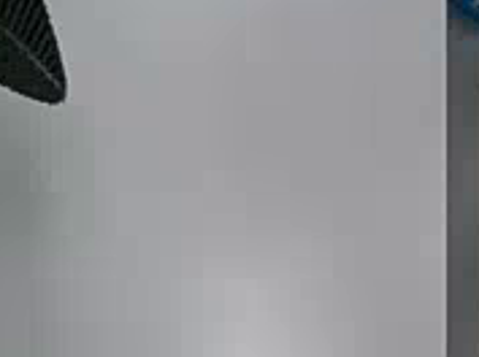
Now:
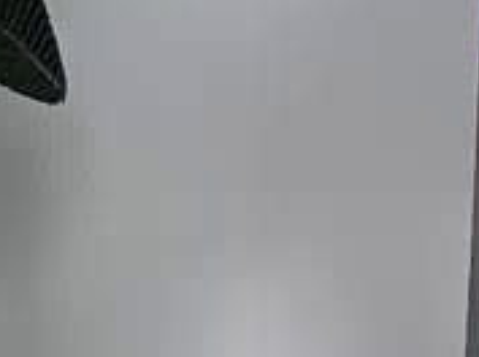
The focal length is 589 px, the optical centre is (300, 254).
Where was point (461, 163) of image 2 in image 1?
[432, 88]
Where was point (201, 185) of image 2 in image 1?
[163, 95]
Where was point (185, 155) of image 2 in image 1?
[144, 63]
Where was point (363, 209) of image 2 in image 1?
[334, 130]
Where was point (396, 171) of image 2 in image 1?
[366, 93]
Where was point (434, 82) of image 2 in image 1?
[400, 2]
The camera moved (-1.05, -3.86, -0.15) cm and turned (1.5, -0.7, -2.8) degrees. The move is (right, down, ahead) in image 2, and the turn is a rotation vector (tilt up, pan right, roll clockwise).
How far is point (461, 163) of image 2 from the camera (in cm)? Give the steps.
Same point in image 1: (432, 88)
Lens distortion: small
Without the rotation = (432, 88) rotated by (-1.5, 0.7, 2.8) degrees = (446, 111)
Parallax in y = 111 - 163 = -52 px
Pixels from centre = 111 - 254 = -143 px
Depth = (focal length * move down - pixels from centre * move ahead) / parallax = (589 * (-3.86) - (-143) * (-0.15)) / (-52) = (-2273.54 - 21.45) / (-52) = -2294.99 / (-52) = 44.1 cm
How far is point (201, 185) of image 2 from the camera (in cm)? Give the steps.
Same point in image 1: (163, 95)
Lens distortion: small
Without the rotation = (163, 95) rotated by (-1.5, 0.7, 2.8) degrees = (179, 106)
Parallax in y = 106 - 185 = -79 px
Pixels from centre = 106 - 254 = -148 px
Depth = (focal length * move down - pixels from centre * move ahead) / parallax = (589 * (-3.86) - (-148) * (-0.15)) / (-79) = (-2273.54 - 22.2) / (-79) = -2295.74 / (-79) = 29.1 cm
